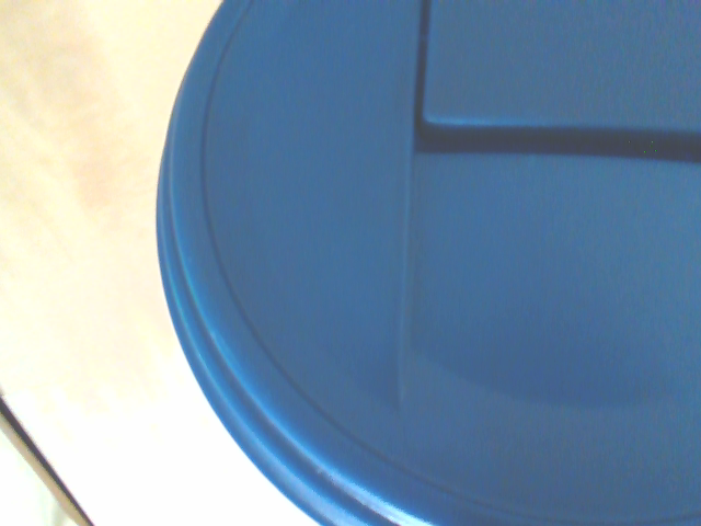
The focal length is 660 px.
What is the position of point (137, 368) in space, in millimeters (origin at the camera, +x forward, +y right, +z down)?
(396, -127, 66)

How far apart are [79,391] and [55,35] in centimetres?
20.8

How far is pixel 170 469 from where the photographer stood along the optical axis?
0.435 metres

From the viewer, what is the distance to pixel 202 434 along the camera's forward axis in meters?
0.420

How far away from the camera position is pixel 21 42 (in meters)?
0.310

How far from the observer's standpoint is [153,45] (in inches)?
12.22

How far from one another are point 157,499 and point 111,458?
0.044 metres

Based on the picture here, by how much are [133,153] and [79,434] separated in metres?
0.194

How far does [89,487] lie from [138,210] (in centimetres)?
20.9

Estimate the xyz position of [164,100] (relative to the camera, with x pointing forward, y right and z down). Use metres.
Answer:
(0.323, -0.090, -0.076)

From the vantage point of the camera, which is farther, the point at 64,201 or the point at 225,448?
the point at 225,448

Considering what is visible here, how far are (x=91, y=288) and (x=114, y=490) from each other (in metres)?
0.156

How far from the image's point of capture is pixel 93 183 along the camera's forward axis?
0.341 metres

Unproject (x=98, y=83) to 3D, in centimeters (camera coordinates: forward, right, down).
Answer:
(31.8, -12.1, -8.2)

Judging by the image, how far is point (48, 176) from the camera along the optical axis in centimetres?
33.9

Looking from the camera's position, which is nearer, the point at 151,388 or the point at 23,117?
the point at 23,117

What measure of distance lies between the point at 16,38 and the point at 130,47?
0.052 metres

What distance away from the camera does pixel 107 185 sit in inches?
13.46

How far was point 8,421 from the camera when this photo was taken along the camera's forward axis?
1.363 feet

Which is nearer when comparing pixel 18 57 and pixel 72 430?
pixel 18 57

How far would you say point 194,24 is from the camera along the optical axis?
1.006 ft
